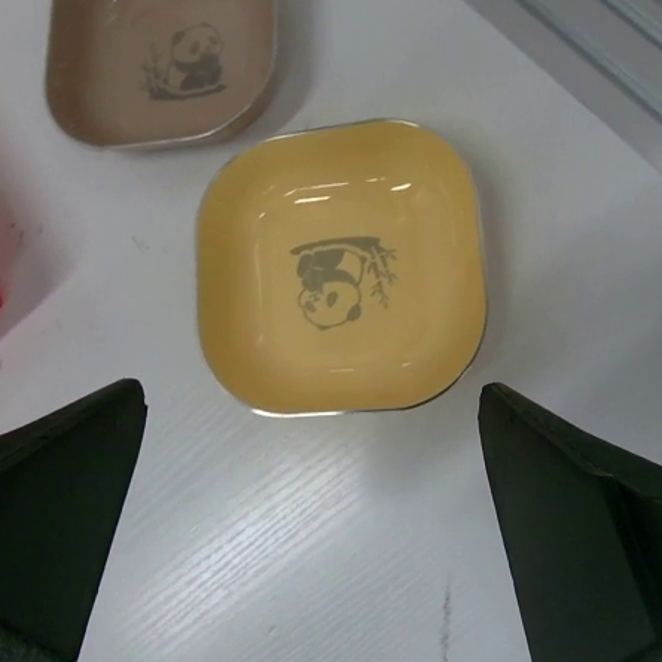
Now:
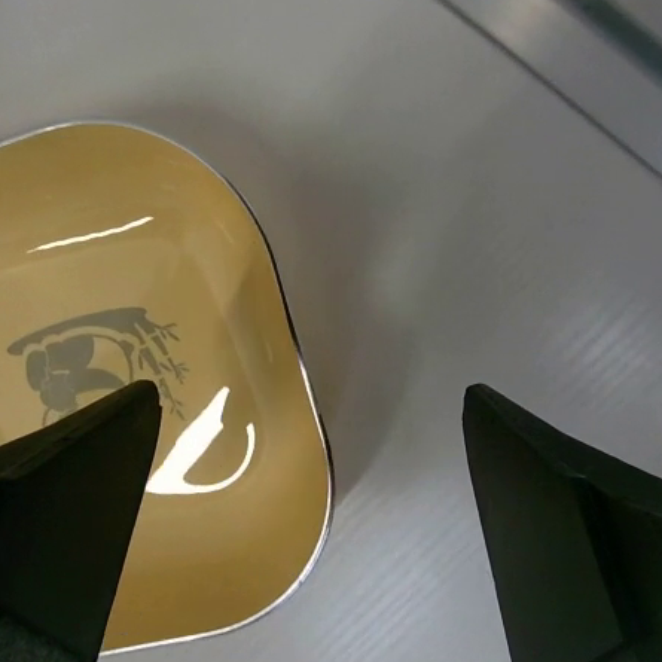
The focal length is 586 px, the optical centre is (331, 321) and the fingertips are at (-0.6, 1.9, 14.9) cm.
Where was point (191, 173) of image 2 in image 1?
[441, 155]
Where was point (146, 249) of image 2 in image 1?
[392, 202]
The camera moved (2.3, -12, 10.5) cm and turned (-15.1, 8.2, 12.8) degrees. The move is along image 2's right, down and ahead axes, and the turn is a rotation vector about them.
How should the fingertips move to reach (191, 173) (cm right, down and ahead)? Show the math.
Same point in image 1: (441, 155)
Lens distortion: small
With the camera's turn undone = (441, 155) rotated by (15.1, -8.2, -12.8) degrees = (302, -39)
Shift in y = -39 − 173 = -212 px
Pixels from centre = -39 − 321 = -360 px
Depth = (focal length × move down − pixels from centre × move ahead) ÷ shift = (586 × (-12) − (-360) × 10.5) ÷ (-212) = (-7032 − (-3780)) ÷ (-212) = -3252 ÷ (-212) = 15.3 cm
Right of the camera = (x − centre x) × depth ÷ focal length = (191 − 331) × 15.3 ÷ 586 = -3.7 cm
Down from the camera = (y − centre y) × depth ÷ focal length = (173 − 321) × 15.3 ÷ 586 = -3.9 cm
From the fingertips = (right, down, depth) − fingertips = (-3.7, -3.9, 15.3) − (-0.6, 1.9, 14.9) = (-3.1, -5.8, 0.4) cm
Between the fingers? no
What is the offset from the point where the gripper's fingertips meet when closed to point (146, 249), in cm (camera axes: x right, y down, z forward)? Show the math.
Same point in image 1: (392, 202)
Lens distortion: small
With the camera's turn undone = (392, 202) rotated by (15.1, -8.2, -12.8) degrees = (261, 27)
Shift in y = 27 − 249 = -222 px
Pixels from centre = 27 − 321 = -294 px
Depth = (focal length × move down − pixels from centre × move ahead) ÷ shift = (586 × (-12) − (-294) × 10.5) ÷ (-222) = (-7032 − (-3087)) ÷ (-222) = -3945 ÷ (-222) = 17.8 cm
Right of the camera = (x − centre x) × depth ÷ focal length = (146 − 331) × 17.8 ÷ 586 = -5.6 cm
Down from the camera = (y − centre y) × depth ÷ focal length = (249 − 321) × 17.8 ÷ 586 = -2.2 cm
From the fingertips = (right, down, depth) − fingertips = (-5.6, -2.2, 17.8) − (-0.6, 1.9, 14.9) = (-5.0, -4.1, 2.9) cm
Between the fingers? no
